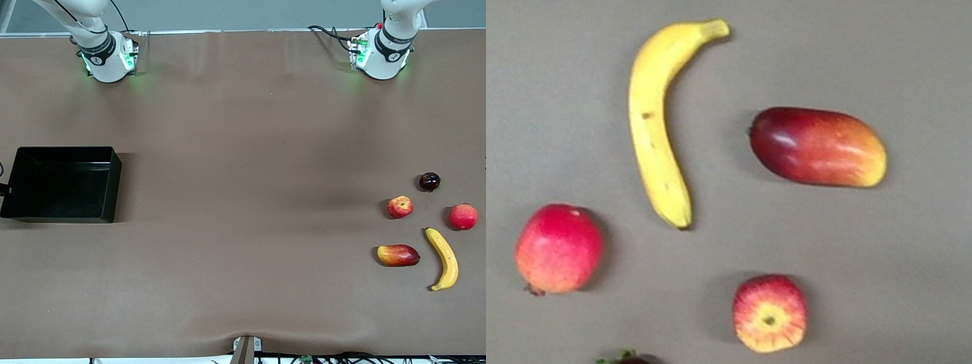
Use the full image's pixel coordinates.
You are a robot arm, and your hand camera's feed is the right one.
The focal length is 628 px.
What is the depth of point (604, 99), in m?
0.596
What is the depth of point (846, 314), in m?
0.593
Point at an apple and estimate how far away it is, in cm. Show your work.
Location: (769, 314)
Opposite edges: (770, 275), (770, 351)
Apparent size = 351 - 275 = 76 px
True size ≈ 6.5 cm
Depth = focal length × true size / apparent size = 628 × 6.5 / 76 = 53.7 cm
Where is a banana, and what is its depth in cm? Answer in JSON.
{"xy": [656, 123], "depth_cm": 55.6}
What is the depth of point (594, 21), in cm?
59.2
